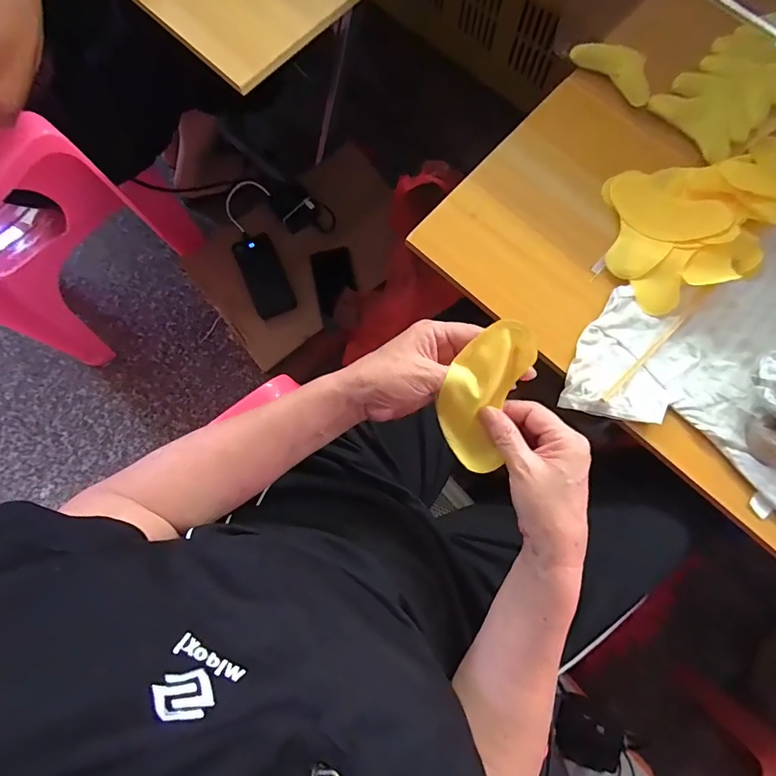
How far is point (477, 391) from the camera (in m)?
0.335
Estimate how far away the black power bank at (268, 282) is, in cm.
81.4
